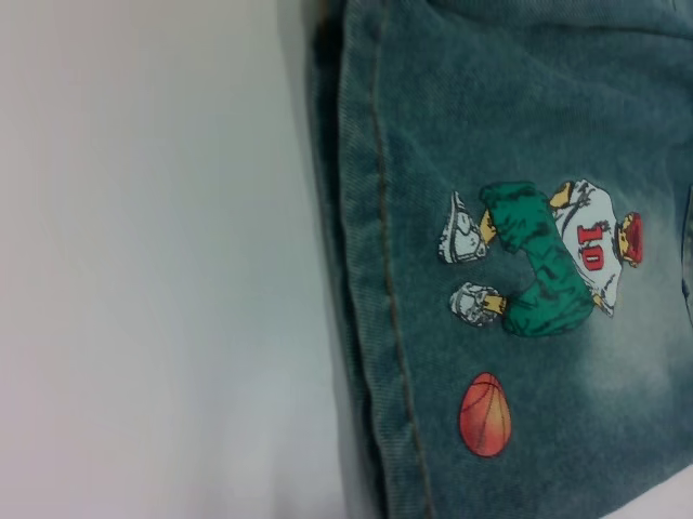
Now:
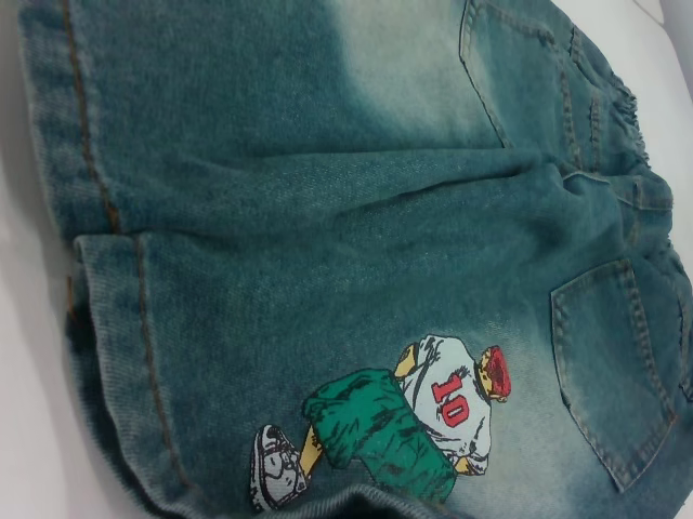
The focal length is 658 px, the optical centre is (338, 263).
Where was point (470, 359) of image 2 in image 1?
[613, 217]
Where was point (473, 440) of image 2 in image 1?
[603, 289]
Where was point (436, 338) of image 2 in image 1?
[590, 185]
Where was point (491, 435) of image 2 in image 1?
[617, 292]
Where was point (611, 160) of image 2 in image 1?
out of view
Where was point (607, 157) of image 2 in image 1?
out of view
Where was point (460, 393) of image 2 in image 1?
[599, 244]
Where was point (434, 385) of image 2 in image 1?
[580, 227]
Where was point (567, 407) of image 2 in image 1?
[685, 296]
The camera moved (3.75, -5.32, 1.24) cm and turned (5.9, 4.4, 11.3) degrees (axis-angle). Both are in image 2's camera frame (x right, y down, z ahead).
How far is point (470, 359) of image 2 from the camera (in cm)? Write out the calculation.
Match in image 1: (613, 217)
Lens distortion: small
Without the rotation = (613, 217) rotated by (-5.9, -4.4, -11.3) degrees = (547, 238)
Disparity in y = 238 - 359 = -121 px
Pixels from centre = 238 - 263 = -25 px
Depth = (focal length × move down - pixels from centre × move ahead) / disparity = (658 × (-5.32) - (-25) × 1.24) / (-121) = (-3500.56 - (-31)) / (-121) = -3469.56 / (-121) = 28.7 cm
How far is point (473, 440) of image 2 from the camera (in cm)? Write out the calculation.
Match in image 1: (603, 289)
Lens distortion: small
Without the rotation = (603, 289) rotated by (-5.9, -4.4, -11.3) degrees = (554, 309)
Disparity in y = 309 - 440 = -131 px
Pixels from centre = 309 - 263 = 46 px
Depth = (focal length × move down - pixels from centre × move ahead) / disparity = (658 × (-5.32) - 46 × 1.24) / (-131) = (-3500.56 - 57.04) / (-131) = -3557.6 / (-131) = 27.2 cm
